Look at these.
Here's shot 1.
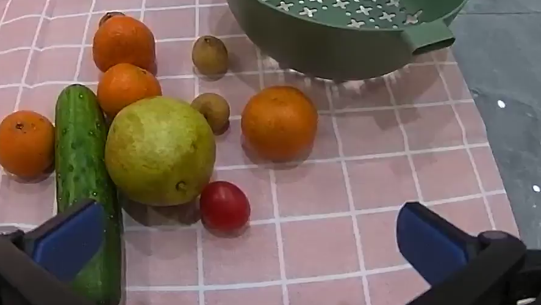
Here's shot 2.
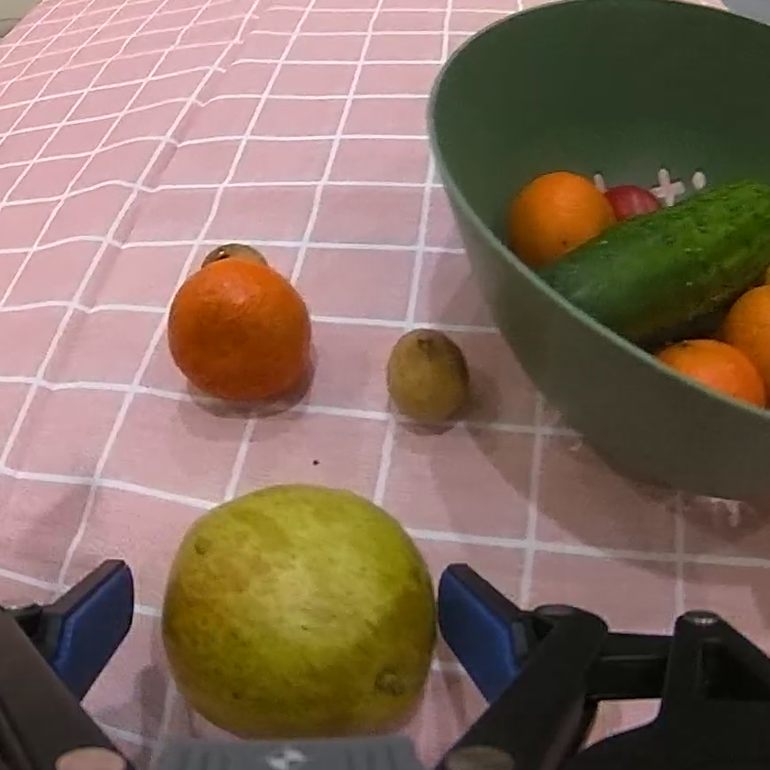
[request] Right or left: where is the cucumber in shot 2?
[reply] right
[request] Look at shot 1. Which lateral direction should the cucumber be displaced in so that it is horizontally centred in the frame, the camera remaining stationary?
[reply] right
